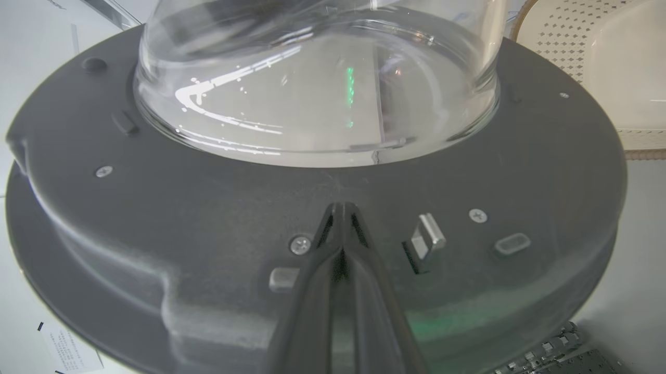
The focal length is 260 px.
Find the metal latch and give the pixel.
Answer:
[428,238]

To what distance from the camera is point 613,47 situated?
31.5cm

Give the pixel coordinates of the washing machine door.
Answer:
[182,208]

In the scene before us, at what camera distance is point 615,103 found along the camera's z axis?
34.6 cm

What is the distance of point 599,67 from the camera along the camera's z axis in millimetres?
333

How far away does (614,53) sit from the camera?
0.32 meters
